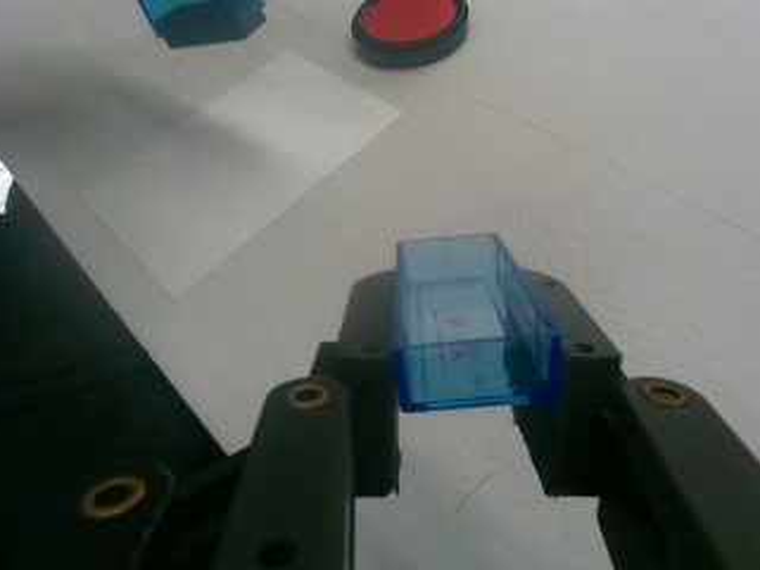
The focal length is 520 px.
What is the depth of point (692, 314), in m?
0.189
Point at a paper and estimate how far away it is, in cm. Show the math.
Position in the image: (210, 184)
Endpoints: (129, 247), (335, 78)
Apparent span = √((335 - 129)² + (247 - 78)²) = 266 px
Actual span ≈ 14.5 cm
Depth = focal length · actual span / apparent span = 520 · 14.5 / 266 = 28.3 cm
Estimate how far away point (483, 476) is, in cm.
17.0
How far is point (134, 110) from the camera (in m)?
0.310
